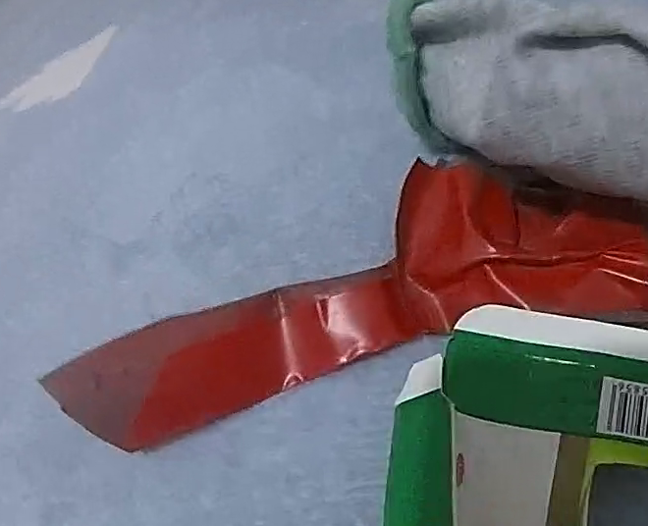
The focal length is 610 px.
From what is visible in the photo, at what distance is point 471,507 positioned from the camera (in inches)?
4.08

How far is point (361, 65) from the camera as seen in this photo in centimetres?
23.4

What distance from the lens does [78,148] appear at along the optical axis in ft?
0.812

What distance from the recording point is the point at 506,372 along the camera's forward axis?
0.115 meters

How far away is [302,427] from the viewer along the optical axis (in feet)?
0.441

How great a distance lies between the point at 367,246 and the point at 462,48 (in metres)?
0.060

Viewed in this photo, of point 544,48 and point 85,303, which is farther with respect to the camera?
point 85,303

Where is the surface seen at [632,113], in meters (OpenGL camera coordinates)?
(0.057, 0.032, -0.104)

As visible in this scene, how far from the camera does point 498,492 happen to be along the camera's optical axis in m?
0.104

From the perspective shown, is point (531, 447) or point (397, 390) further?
point (397, 390)

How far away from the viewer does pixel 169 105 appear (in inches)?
9.79

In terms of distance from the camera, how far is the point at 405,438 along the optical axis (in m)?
0.117

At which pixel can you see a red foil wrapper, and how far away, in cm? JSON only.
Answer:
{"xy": [391, 323], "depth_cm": 14.3}

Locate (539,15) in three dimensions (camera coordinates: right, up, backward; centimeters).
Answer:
(4.1, 5.4, -11.3)

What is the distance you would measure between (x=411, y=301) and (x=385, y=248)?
2.6cm

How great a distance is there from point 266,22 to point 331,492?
237mm

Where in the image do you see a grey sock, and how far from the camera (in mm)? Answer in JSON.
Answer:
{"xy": [577, 97], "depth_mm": 106}

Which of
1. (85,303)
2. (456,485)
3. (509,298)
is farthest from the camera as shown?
(85,303)

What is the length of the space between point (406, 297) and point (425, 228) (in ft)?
0.056
